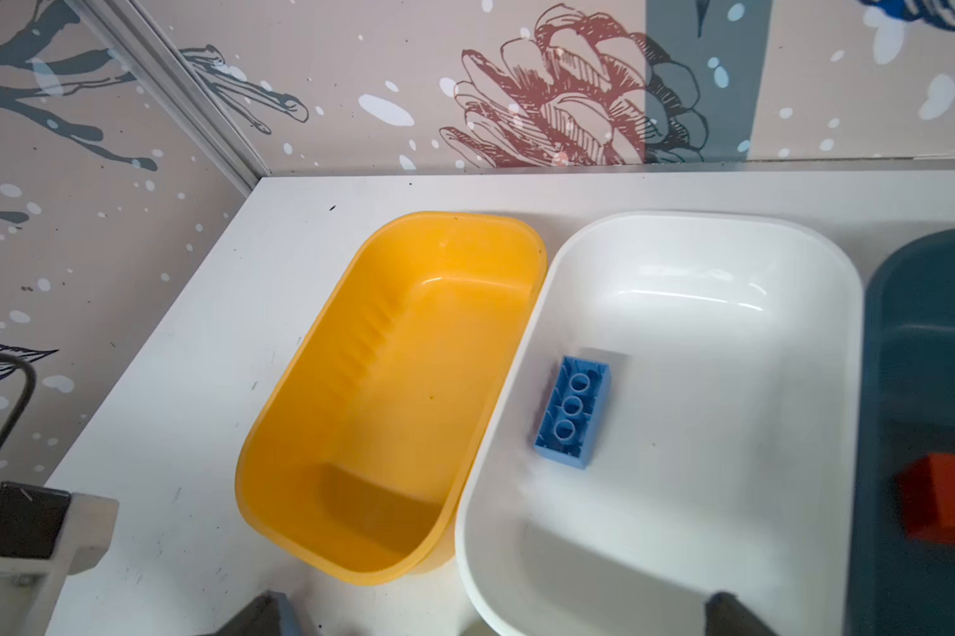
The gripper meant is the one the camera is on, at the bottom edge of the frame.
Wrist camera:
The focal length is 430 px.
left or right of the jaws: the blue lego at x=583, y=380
right

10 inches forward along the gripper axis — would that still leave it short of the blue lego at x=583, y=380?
no

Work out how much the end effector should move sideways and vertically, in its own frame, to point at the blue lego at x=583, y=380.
6.1 centimeters to the right / 4.5 centimeters down

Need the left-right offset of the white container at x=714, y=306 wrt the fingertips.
15.4 centimeters to the right

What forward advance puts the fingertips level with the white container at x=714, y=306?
about 21.7 centimeters

